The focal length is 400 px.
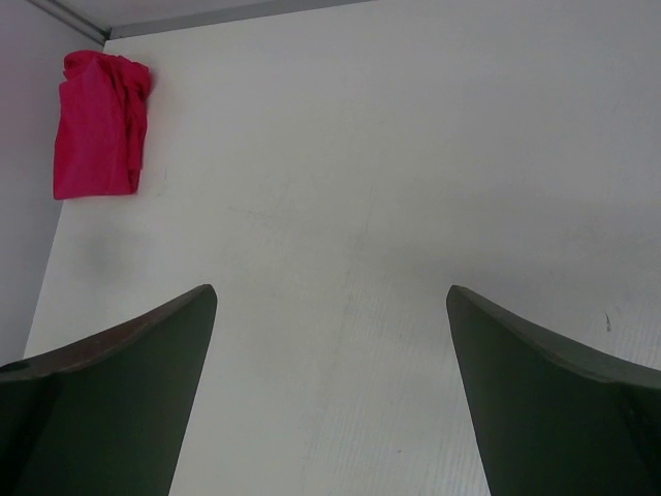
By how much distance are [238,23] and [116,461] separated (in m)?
0.594

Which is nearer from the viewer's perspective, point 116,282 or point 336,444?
point 336,444

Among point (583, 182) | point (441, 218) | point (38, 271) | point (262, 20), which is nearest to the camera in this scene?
point (583, 182)

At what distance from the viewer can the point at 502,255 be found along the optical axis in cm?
34.3

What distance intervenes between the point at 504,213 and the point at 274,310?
255mm

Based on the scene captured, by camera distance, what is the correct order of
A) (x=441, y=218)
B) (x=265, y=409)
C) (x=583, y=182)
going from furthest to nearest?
(x=265, y=409) > (x=441, y=218) > (x=583, y=182)

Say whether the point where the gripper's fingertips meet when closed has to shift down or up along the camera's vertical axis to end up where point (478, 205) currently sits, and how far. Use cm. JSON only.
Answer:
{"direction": "up", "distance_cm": 6.1}

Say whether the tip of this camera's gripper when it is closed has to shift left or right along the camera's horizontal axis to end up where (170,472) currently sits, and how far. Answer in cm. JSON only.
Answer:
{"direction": "left", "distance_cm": 4.5}

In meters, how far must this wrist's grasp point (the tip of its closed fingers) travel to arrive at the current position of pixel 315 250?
0.286

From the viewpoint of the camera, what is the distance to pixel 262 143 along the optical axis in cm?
49.4

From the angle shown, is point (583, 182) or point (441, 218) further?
point (441, 218)

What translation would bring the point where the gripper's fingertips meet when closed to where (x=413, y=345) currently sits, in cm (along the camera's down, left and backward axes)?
(6.7, -7.6, -21.9)

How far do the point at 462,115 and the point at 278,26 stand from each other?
0.283 metres

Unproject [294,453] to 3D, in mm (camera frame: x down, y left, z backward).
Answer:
(204, 38, -409)

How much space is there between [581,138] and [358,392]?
0.295 metres

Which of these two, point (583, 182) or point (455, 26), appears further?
point (455, 26)

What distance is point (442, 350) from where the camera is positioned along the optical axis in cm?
35.5

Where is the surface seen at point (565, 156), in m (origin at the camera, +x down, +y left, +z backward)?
(-0.080, -0.194, -0.331)

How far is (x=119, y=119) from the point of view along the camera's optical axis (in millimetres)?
580

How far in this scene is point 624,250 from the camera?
30.2 cm

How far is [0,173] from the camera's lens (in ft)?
2.222

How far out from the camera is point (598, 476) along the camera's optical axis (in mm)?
69

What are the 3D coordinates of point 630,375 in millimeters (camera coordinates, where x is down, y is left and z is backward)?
(22, -54, -72)

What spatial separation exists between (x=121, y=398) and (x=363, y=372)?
0.321 meters

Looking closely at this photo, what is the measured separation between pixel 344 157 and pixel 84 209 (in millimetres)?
487

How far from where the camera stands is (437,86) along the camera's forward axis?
1.296ft

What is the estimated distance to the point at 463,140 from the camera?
1.228 ft
